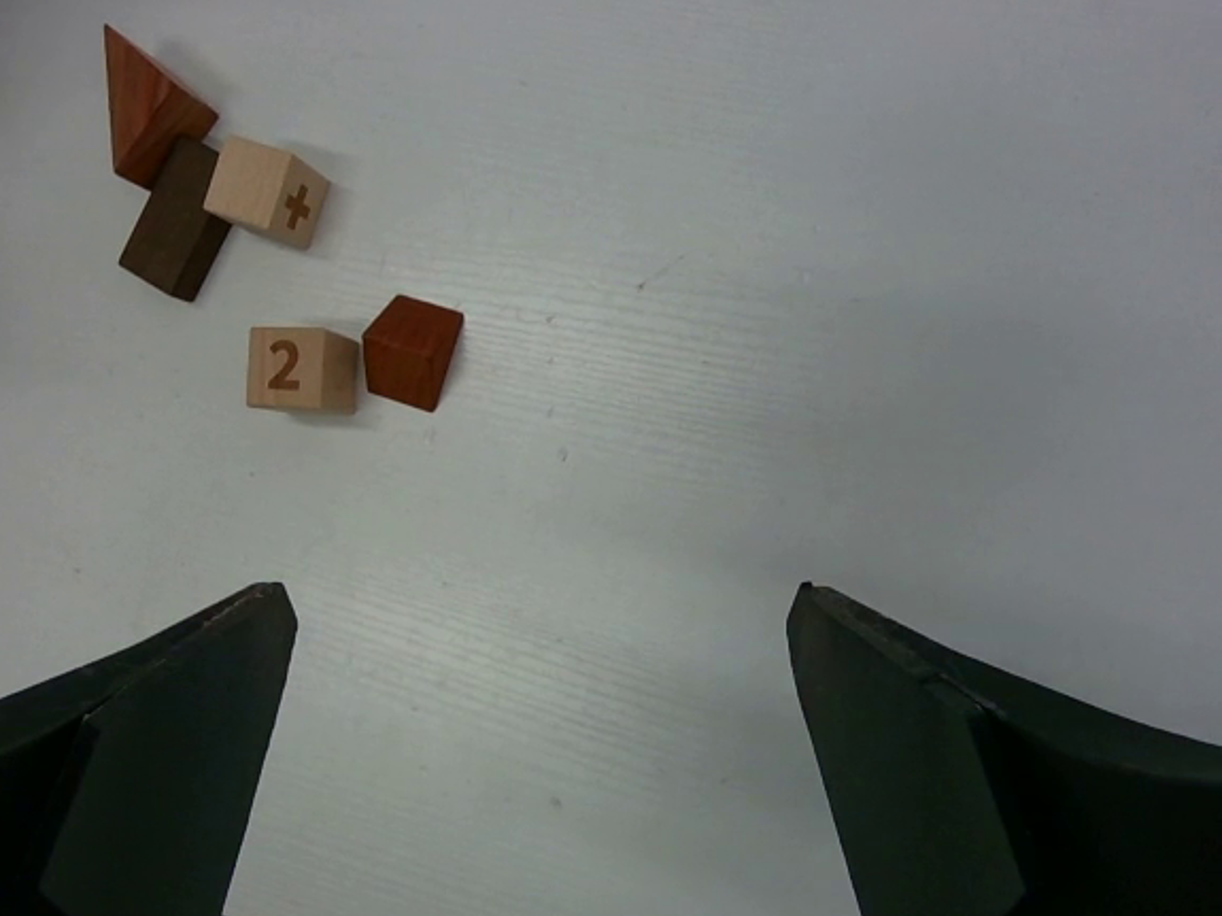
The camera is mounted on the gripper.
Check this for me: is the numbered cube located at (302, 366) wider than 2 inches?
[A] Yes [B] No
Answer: [B]
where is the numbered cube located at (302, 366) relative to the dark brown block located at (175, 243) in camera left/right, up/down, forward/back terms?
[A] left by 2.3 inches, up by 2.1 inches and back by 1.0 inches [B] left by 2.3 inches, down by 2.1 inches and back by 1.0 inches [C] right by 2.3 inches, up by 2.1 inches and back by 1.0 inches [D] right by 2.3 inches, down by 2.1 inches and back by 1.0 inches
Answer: [D]
